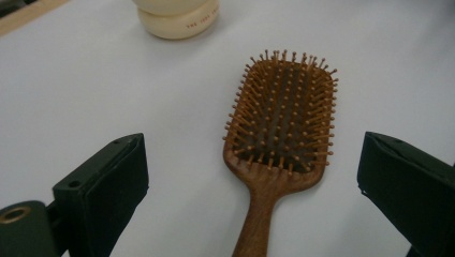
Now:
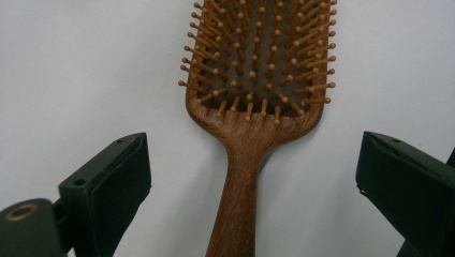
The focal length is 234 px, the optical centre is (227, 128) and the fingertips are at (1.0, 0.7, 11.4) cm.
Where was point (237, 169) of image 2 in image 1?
[257, 206]
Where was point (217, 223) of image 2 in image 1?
[237, 247]
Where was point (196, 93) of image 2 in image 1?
[232, 147]
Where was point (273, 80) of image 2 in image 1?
[289, 145]
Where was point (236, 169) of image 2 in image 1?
[256, 206]
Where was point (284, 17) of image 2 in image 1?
[300, 104]
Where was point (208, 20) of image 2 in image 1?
[248, 99]
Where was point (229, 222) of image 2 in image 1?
[247, 246]
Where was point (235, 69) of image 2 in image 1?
[263, 133]
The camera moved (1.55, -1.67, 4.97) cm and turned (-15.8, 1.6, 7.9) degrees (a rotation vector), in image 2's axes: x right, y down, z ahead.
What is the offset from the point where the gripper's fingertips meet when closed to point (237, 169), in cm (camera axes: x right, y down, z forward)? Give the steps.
Match in image 1: (257, 206)
Lens distortion: small
With the camera's turn undone = (257, 206) rotated by (15.8, -1.6, -7.9) degrees = (255, 135)
Disparity in y = 135 − 169 = -34 px
Pixels from centre = 135 − 128 = 7 px
Depth = (focal length × move down − pixels from centre × move ahead) ÷ disparity = (234 × (-1.67) − 7 × 4.97) ÷ (-34) = (-390.78 − 34.79) ÷ (-34) = -425.57 ÷ (-34) = 12.5 cm
Right of the camera = (x − centre x) × depth ÷ focal length = (237 − 227) × 12.5 ÷ 234 = 0.5 cm
Down from the camera = (y − centre y) × depth ÷ focal length = (169 − 128) × 12.5 ÷ 234 = 2.2 cm
Offset = (right, down, depth) − fingertips = (0.5, 2.2, 12.5) − (1.0, 0.7, 11.4) = (-0.5, 1.5, 1.1) cm
Between the fingers? maybe
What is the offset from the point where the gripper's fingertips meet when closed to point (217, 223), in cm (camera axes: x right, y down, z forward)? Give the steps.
Match in image 1: (237, 247)
Lens distortion: small
With the camera's turn undone = (237, 247) rotated by (15.8, -1.6, -7.9) degrees = (240, 172)
Disparity in y = 172 − 223 = -51 px
Pixels from centre = 172 − 128 = 44 px
Depth = (focal length × move down − pixels from centre × move ahead) ÷ disparity = (234 × (-1.67) − 44 × 4.97) ÷ (-51) = (-390.78 − 218.68) ÷ (-51) = -609.46 ÷ (-51) = 12.0 cm
Right of the camera = (x − centre x) × depth ÷ focal length = (217 − 227) × 12.0 ÷ 234 = -0.5 cm
Down from the camera = (y − centre y) × depth ÷ focal length = (223 − 128) × 12.0 ÷ 234 = 4.9 cm
Offset = (right, down, depth) − fingertips = (-0.5, 4.9, 12.0) − (1.0, 0.7, 11.4) = (-1.5, 4.2, 0.6) cm
Between the fingers? no
